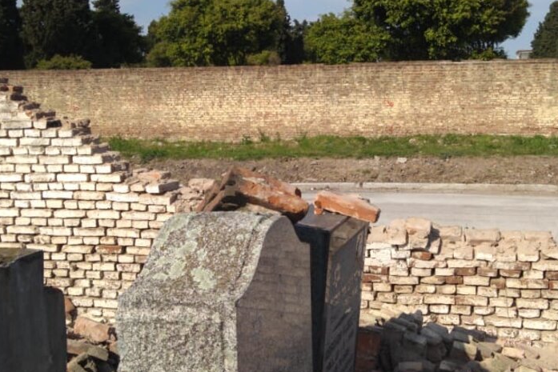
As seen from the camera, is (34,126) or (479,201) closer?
(34,126)

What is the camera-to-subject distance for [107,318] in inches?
262

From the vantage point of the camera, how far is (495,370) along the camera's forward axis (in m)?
4.92

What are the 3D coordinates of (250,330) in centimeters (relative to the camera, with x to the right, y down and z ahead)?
(-11, 54, 264)

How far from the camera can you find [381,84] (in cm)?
1992

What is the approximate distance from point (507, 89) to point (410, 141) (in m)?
3.06

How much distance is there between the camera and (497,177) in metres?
16.0

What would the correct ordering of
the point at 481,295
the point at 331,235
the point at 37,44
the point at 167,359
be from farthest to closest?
the point at 37,44 > the point at 481,295 > the point at 331,235 > the point at 167,359

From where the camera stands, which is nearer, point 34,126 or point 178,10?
point 34,126

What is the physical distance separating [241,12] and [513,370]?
105 feet

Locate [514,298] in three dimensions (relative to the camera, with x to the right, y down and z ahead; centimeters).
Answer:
(196, 94, 581)

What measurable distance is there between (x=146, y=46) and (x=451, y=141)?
35.8 meters

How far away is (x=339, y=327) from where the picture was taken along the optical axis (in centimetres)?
413

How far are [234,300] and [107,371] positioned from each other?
3.06 metres

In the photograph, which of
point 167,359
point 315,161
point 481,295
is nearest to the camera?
point 167,359

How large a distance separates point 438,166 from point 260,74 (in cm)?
638

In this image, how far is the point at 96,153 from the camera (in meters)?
6.51

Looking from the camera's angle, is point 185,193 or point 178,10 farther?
point 178,10

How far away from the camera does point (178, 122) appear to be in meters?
21.5

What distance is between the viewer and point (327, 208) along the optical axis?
4.46 metres

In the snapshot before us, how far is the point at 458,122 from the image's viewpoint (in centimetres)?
1972

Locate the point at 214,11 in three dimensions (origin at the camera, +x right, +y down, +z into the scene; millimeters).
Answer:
(-3202, -8642, 35123)

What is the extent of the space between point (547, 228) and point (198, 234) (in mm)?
10158
